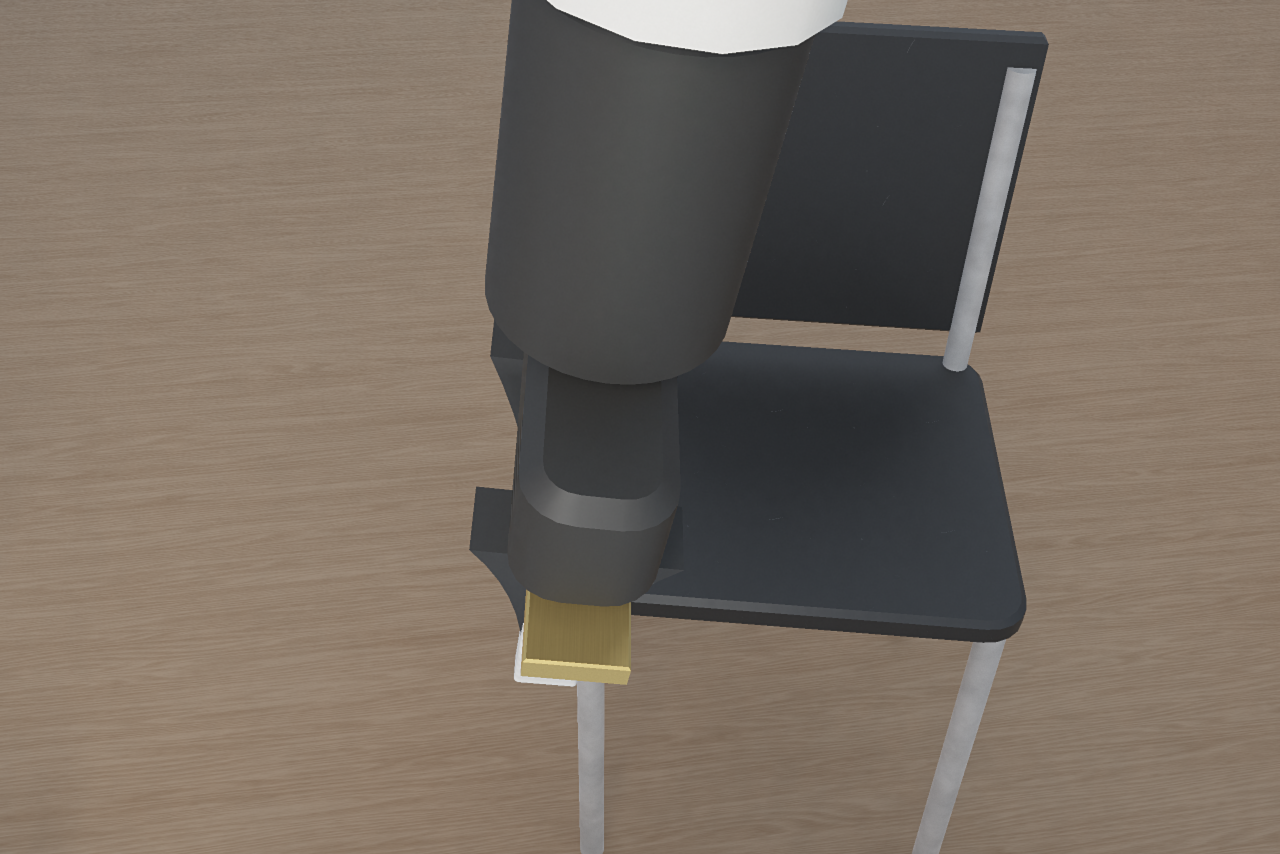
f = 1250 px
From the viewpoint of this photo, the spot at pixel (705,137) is 0.19 m away.
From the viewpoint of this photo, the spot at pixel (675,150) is 0.19 m away.
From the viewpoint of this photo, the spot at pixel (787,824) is 1.50 m away.
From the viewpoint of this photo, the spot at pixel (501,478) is 1.96 m away.
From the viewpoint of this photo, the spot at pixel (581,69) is 0.19 m away.
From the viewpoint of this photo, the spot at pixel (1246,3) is 3.57 m away.
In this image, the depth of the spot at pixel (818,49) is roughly 1.22 m.
